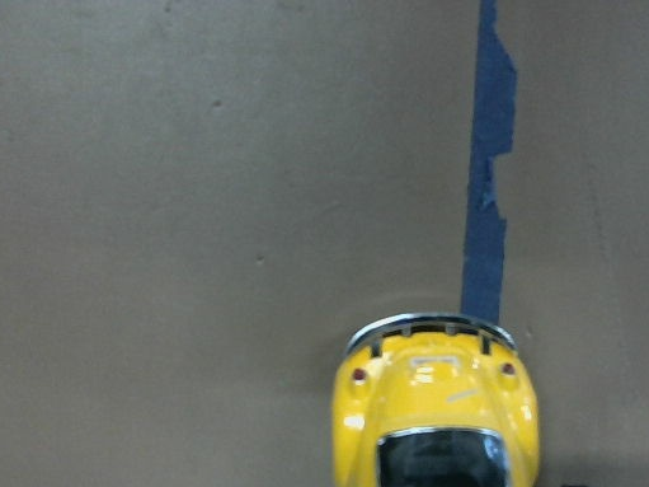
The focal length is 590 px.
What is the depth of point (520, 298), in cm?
14.9
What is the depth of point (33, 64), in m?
0.139
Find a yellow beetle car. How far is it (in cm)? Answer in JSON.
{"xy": [437, 452], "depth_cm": 11.4}
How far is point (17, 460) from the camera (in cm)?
15.1
